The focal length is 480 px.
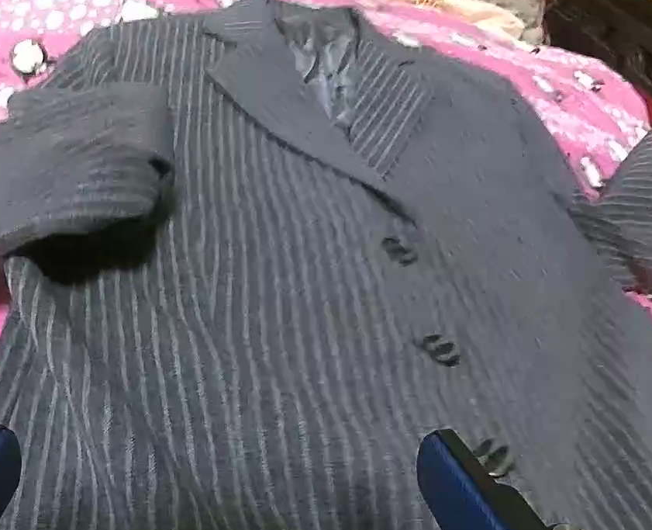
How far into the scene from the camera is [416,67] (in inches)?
16.41

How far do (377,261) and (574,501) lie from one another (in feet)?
0.565

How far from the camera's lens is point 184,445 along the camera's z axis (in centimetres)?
17.0

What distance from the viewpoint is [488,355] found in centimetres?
25.2

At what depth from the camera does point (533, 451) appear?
21.7 cm

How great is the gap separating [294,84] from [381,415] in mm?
264

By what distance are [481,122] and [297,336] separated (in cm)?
28.5

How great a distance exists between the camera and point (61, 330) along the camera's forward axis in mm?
165

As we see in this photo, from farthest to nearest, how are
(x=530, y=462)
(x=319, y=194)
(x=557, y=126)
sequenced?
(x=557, y=126), (x=319, y=194), (x=530, y=462)

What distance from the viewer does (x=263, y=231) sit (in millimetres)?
264

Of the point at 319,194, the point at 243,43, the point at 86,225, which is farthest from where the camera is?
the point at 243,43

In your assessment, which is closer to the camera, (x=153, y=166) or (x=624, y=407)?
(x=153, y=166)

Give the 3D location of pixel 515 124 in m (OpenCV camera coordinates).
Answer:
(0.179, -0.129, 0.406)

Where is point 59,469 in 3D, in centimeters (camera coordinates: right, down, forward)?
(-9.5, 7.5, 14.3)

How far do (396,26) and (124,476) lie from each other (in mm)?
544

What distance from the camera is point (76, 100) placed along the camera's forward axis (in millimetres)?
263

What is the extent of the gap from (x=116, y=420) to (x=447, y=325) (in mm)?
174

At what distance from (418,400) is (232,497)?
0.096 m

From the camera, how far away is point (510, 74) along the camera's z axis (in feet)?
1.698

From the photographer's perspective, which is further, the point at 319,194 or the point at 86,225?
the point at 319,194

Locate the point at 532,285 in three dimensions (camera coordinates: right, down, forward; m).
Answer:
(0.144, 0.012, 0.310)

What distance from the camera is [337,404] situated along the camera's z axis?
202 mm

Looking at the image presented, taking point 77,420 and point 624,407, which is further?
point 624,407
